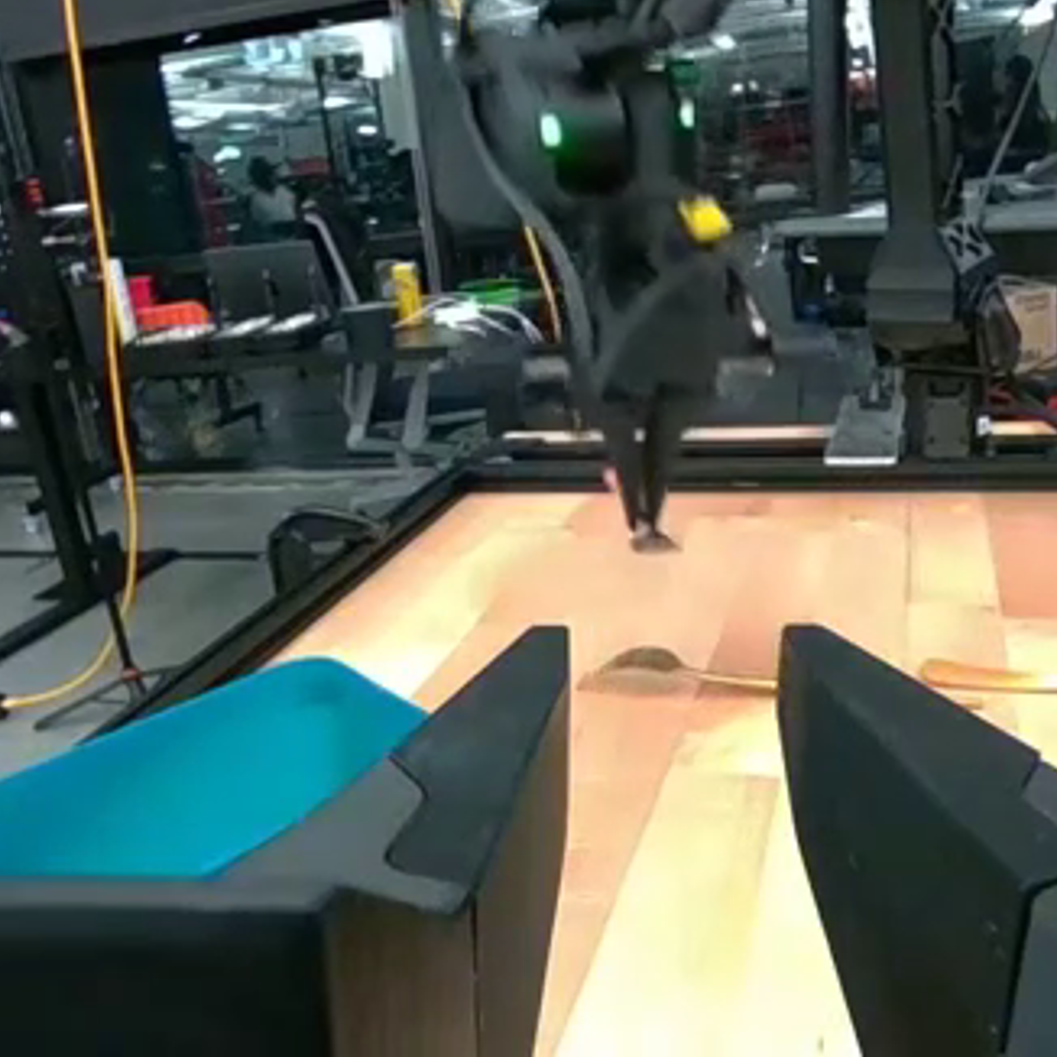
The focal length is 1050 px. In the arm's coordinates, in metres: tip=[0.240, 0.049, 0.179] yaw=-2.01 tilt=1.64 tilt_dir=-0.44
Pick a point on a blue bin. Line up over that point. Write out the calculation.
Blue bin: at (179, 792)
Going straight down, the gripper lands: below the image
Gap right in the image ≈ -0.186 m
Gap up in the image ≈ 0.271 m
Image right, in the arm's axes = (cos(yaw), sin(yaw)) = (cos(-2.01), sin(-2.01)) = (-0.425, -0.905)
Image up, in the arm's axes = (-sin(yaw), cos(yaw)) = (0.905, -0.425)
Move = gap right × image right + gap up × image up = -0.186 × (-0.425, -0.905) + 0.271 × (0.905, -0.425) = (0.324, 0.053) m
Goal = tip + move = (0.240, 0.049) + (0.324, 0.053) = (0.564, 0.102) m
Length of the move = √(0.324² + 0.053²) = 0.328 m
Lined up before the move (within 0.02 m)? 0.328 ≥ 0.02, so no
